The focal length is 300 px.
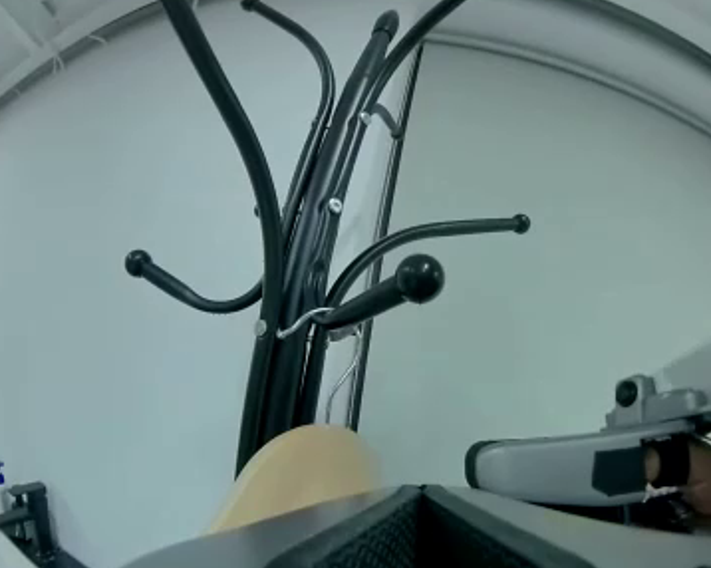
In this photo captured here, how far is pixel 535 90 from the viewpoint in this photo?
90.2 cm

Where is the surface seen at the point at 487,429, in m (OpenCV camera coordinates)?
(0.299, 0.333, 0.588)

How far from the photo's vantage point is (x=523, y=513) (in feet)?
0.200

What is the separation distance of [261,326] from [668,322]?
3.382 feet

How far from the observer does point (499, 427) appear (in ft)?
1.918

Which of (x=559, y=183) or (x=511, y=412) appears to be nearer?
(x=511, y=412)

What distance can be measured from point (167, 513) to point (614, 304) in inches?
46.23

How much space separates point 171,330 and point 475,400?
673mm

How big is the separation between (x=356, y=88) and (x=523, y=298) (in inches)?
24.60

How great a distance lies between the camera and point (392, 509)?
0.247ft

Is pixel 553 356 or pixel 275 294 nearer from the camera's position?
pixel 275 294

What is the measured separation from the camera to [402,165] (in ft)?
2.840

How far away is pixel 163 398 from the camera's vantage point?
0.534 metres

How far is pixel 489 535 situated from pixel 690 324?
1.089 m

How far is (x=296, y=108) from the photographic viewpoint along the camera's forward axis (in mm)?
718

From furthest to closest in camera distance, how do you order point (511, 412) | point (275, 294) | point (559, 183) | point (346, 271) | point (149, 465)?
point (559, 183) → point (511, 412) → point (149, 465) → point (346, 271) → point (275, 294)

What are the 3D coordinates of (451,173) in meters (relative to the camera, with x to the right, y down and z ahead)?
(0.263, -0.325, 0.831)

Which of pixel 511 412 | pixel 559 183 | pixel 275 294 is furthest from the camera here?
pixel 559 183

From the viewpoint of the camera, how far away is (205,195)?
66.9 centimetres

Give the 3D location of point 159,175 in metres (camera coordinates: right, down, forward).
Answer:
(-0.499, -0.287, 0.732)

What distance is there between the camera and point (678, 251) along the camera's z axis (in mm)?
639

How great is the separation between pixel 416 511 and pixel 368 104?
295 mm

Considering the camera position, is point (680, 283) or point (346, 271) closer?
point (346, 271)
